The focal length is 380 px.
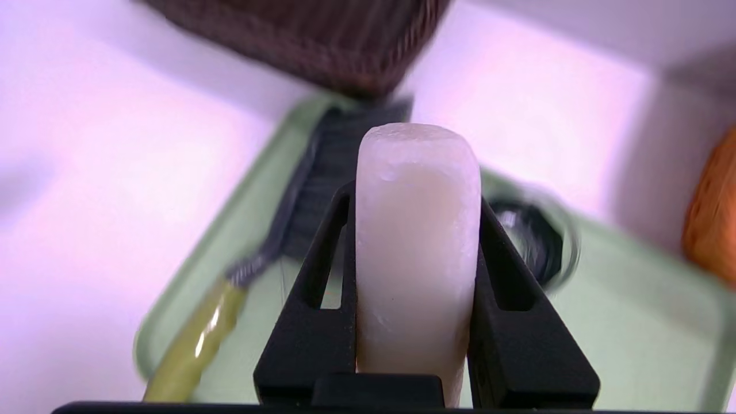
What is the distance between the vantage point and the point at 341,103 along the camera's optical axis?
317 mm

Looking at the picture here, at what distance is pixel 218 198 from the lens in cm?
32.6

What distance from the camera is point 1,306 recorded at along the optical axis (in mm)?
292

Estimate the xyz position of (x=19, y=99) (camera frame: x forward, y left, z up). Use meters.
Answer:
(0.362, 0.342, 0.109)

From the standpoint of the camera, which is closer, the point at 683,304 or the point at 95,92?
the point at 683,304

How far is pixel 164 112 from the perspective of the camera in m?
0.358

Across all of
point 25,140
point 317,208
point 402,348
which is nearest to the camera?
point 402,348

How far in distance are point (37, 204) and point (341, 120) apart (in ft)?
0.907

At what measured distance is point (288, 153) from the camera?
1.104 feet

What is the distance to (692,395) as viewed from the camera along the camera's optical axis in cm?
26.5

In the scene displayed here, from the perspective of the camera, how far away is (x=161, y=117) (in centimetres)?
35.6

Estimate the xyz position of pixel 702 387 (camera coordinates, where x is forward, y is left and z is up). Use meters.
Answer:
(0.266, -0.237, -0.126)

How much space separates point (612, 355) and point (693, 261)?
0.318 feet

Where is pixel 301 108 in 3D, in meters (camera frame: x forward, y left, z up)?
(0.352, 0.066, 0.097)

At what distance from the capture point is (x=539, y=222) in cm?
27.4

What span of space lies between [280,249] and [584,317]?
0.771ft

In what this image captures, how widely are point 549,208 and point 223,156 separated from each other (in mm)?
288

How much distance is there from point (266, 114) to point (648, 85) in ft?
1.191

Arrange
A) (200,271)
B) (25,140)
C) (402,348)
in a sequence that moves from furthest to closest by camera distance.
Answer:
(25,140) > (200,271) > (402,348)

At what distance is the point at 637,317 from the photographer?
0.284 m

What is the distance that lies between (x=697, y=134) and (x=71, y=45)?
0.615 m

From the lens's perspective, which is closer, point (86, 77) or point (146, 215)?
point (146, 215)

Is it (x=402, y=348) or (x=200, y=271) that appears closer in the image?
(x=402, y=348)
